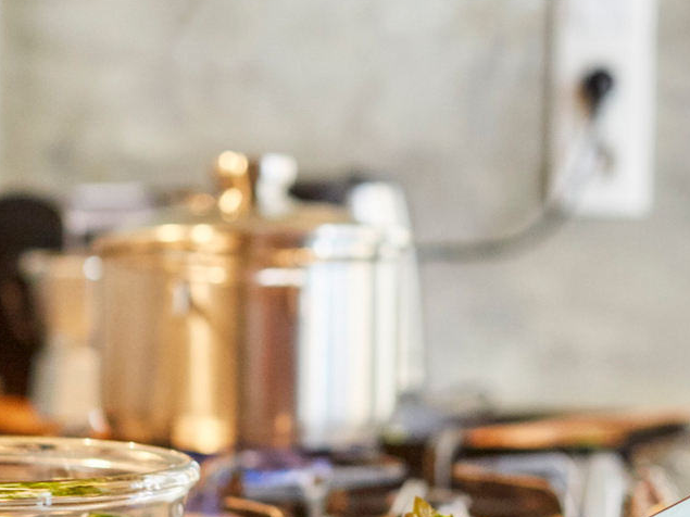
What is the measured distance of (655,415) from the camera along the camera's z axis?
92.5 inches

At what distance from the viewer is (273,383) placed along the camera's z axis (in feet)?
6.15

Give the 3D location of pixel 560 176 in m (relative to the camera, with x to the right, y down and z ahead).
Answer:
(0.32, -0.12, 2.73)

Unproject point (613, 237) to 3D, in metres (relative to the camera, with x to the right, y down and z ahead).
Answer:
(0.40, -0.03, 2.73)

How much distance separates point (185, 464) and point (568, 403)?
164cm

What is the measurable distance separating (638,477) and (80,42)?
117 cm

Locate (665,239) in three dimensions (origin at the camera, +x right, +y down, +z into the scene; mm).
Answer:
(472, -27, 2734)

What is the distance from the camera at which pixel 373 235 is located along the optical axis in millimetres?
1930

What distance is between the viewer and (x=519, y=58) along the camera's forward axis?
273 cm

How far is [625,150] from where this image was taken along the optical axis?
2716mm

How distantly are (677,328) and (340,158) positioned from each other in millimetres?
560

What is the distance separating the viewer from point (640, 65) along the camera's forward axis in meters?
2.72

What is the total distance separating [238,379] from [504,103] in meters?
0.99

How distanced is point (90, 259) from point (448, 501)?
78 cm

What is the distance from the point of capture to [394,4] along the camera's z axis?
2744 mm

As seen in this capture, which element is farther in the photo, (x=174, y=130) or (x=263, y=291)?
(x=174, y=130)

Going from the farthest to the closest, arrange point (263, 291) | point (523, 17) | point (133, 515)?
point (523, 17)
point (263, 291)
point (133, 515)

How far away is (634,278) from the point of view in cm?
274

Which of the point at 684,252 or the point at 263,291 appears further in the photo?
the point at 684,252

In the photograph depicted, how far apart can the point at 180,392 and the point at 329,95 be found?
95cm

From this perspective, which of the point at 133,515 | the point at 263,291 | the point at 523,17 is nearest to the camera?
the point at 133,515

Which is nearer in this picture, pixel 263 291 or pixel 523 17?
pixel 263 291

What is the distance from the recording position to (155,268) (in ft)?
6.24
